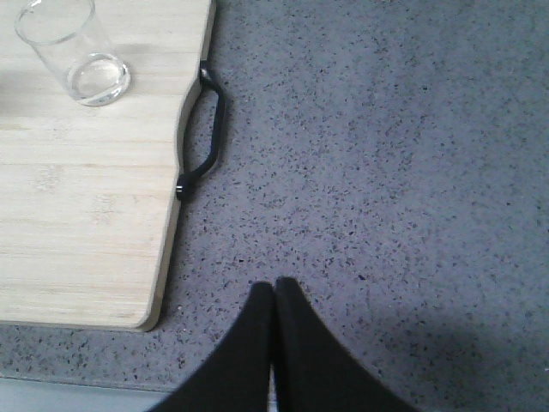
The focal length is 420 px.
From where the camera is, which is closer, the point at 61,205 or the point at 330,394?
the point at 330,394

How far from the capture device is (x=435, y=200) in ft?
0.87

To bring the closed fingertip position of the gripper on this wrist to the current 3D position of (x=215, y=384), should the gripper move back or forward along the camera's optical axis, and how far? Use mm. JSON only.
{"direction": "back", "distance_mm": 49}

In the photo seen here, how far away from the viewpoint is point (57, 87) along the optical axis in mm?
310

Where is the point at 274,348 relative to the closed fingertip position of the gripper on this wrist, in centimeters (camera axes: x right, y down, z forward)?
(-0.1, 0.3, -2.0)

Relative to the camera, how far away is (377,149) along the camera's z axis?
0.29 metres

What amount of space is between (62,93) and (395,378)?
0.29 meters

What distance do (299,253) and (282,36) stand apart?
0.19 metres

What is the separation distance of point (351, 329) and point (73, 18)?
260mm

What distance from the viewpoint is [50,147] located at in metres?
0.29

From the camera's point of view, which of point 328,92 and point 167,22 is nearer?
point 328,92

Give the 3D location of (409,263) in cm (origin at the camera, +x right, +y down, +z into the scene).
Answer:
(7.8, 4.0, 24.9)

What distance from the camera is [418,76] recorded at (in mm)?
313

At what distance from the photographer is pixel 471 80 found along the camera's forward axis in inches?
12.12

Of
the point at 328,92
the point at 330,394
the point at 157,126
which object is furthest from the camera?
the point at 328,92

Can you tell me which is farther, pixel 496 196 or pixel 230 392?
pixel 496 196

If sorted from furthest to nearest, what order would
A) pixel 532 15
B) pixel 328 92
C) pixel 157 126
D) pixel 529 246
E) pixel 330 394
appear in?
pixel 532 15, pixel 328 92, pixel 157 126, pixel 529 246, pixel 330 394

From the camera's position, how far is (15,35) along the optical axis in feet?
1.12

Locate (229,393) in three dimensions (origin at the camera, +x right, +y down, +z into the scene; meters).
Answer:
(-0.008, 0.031, 0.066)

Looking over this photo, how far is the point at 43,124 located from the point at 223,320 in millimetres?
188

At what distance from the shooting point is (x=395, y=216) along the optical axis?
26.3cm

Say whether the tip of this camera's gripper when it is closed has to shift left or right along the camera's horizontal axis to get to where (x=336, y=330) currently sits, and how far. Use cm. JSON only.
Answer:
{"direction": "right", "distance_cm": 3.2}

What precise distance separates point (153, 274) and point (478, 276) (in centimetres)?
18.5

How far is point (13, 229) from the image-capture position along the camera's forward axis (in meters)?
0.26

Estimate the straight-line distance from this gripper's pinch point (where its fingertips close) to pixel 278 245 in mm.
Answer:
143

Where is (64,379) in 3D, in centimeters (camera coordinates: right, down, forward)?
(-11.7, 10.0, 23.3)

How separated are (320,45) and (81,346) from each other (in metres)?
0.27
